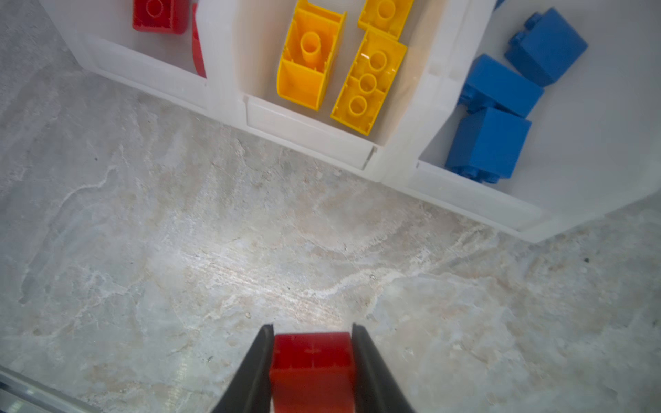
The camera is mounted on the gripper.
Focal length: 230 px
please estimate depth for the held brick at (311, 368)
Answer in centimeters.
8.1 centimeters.
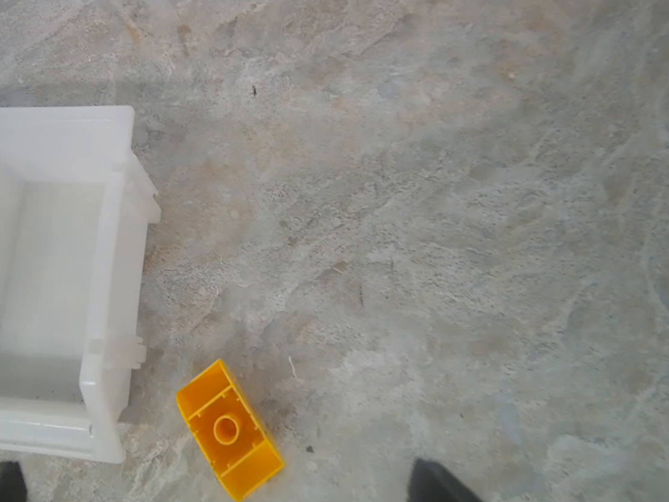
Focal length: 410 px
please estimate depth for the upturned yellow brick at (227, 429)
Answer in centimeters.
20.9 centimeters.
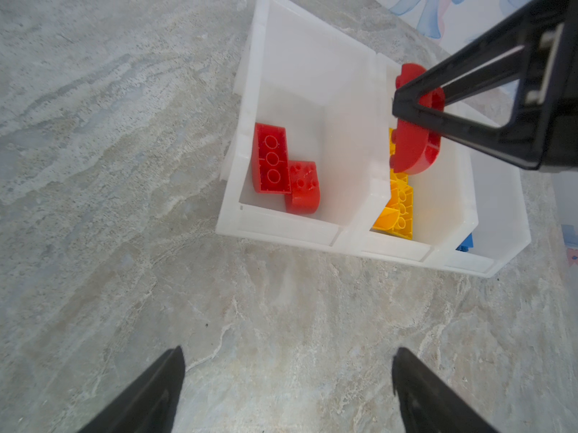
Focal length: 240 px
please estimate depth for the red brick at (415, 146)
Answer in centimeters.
17.0 centimeters.
